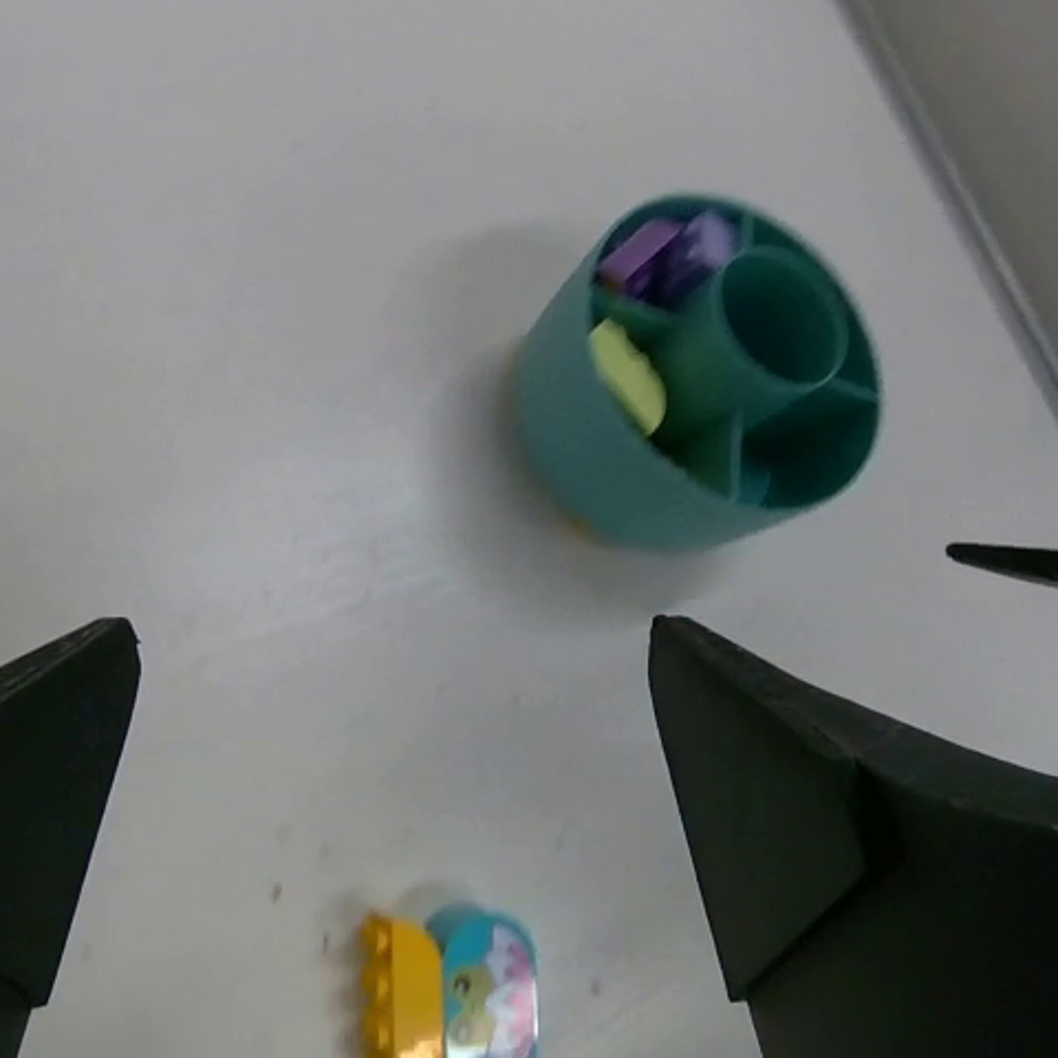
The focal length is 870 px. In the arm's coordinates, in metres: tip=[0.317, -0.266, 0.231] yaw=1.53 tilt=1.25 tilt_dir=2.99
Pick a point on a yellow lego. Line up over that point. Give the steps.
Yellow lego: at (402, 975)
Where the gripper would land: (238, 755)
Error right in the image ≈ 0.061 m
Error up in the image ≈ -0.080 m
Image right, in the arm's axes = (cos(yaw), sin(yaw)) = (cos(1.53), sin(1.53)) = (0.041, 0.999)
Image up, in the arm's axes = (-sin(yaw), cos(yaw)) = (-0.999, 0.041)
Move = error right × image right + error up × image up = 0.061 × (0.041, 0.999) + (-0.080) × (-0.999, 0.041) = (0.082, 0.058) m
Target = tip + move = (0.317, -0.266) + (0.082, 0.058) = (0.399, -0.208) m
Length of the move = √(0.082² + 0.058²) = 0.100 m
Lined up already (within 0.02 m)? 0.100 ≥ 0.02, so no
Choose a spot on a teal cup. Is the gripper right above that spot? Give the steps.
Teal cup: at (774, 439)
Where the gripper would land: (238, 755)
Error right in the image ≈ 0.244 m
Error up in the image ≈ 0.152 m
Image right, in the arm's axes = (cos(yaw), sin(yaw)) = (cos(1.53), sin(1.53)) = (0.041, 0.999)
Image up, in the arm's axes = (-sin(yaw), cos(yaw)) = (-0.999, 0.041)
Move = error right × image right + error up × image up = 0.244 × (0.041, 0.999) + 0.152 × (-0.999, 0.041) = (-0.142, 0.250) m
Target = tip + move = (0.317, -0.266) + (-0.142, 0.250) = (0.175, -0.016) m
Length of the move = √((-0.142)² + 0.250²) = 0.288 m
Lined up (within 0.02 m)? 0.288 ≥ 0.02, so no
